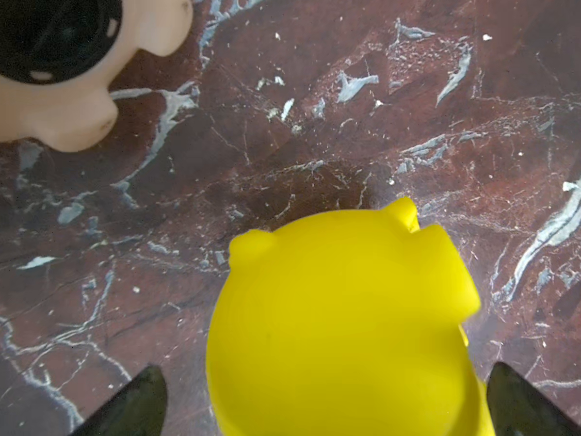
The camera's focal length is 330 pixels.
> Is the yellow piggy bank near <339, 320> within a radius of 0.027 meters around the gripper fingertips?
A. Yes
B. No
A
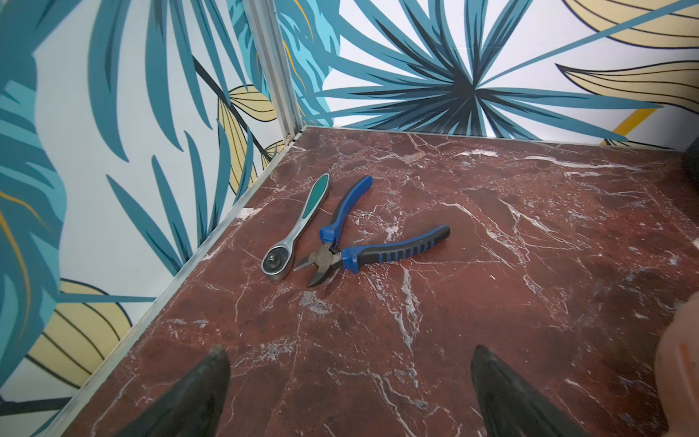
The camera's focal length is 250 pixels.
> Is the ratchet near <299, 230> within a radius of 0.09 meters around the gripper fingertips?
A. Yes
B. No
B
